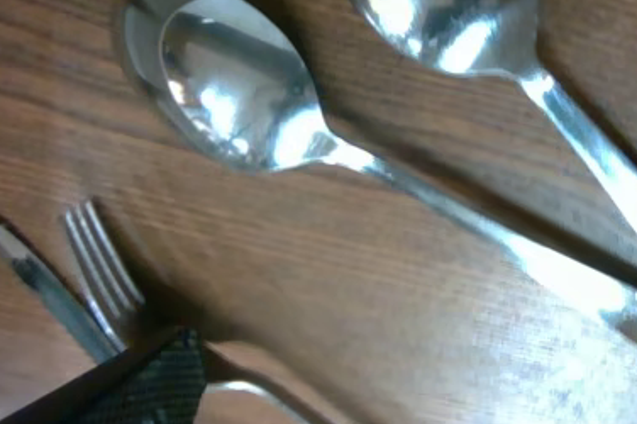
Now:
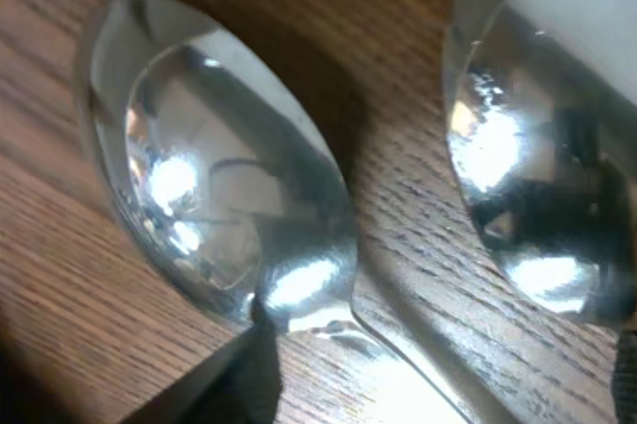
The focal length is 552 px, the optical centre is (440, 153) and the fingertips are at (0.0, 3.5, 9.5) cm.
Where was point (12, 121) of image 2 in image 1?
[93, 99]
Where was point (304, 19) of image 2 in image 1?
out of view
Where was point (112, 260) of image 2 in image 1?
[184, 176]
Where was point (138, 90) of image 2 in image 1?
[163, 50]
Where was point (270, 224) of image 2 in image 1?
[276, 109]
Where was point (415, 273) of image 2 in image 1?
[378, 105]
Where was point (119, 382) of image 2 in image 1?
[222, 270]
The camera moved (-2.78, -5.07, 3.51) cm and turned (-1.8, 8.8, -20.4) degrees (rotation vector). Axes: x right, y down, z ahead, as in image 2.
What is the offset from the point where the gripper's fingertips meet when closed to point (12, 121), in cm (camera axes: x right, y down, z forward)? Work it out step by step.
In image 1: (93, 99)
Lens distortion: small
Without the rotation = (93, 99) rotated by (1.8, -8.8, 20.4) degrees = (11, -74)
Shift in y = -74 - 121 = -195 px
Pixels from centre = -74 - 153 = -227 px
Depth = (focal length * move down - pixels from centre * move ahead) / shift = (552 * (-5.07) - (-227) * 3.51) / (-195) = (-2798.64 - (-796.77)) / (-195) = -2001.87 / (-195) = 10.3 cm
Right of the camera = (x - centre x) * depth / focal length = (12 - 440) * 10.3 / 552 = -8.0 cm
Down from the camera = (y - centre y) * depth / focal length = (121 - 153) * 10.3 / 552 = -0.6 cm
Offset = (right, down, depth) - fingertips = (-8.0, -0.6, 10.3) - (0.0, 3.5, 9.5) = (-8.0, -4.1, 0.8) cm
Between the fingers? no
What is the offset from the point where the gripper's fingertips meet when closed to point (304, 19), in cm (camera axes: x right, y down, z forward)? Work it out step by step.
In image 1: out of view, so can't triangulate
Estimated depth ≈ 9.4 cm
Right of the camera = (x - centre x) * depth / focal length = (304 - 440) * 9.4 / 552 = -2.3 cm
Down from the camera = (y - centre y) * depth / focal length = (19 - 153) * 9.4 / 552 = -2.3 cm
Offset = (right, down, depth) - fingertips = (-2.3, -2.3, 9.4) - (0.0, 3.5, 9.5) = (-2.3, -5.8, -0.1) cm
Between the fingers? no
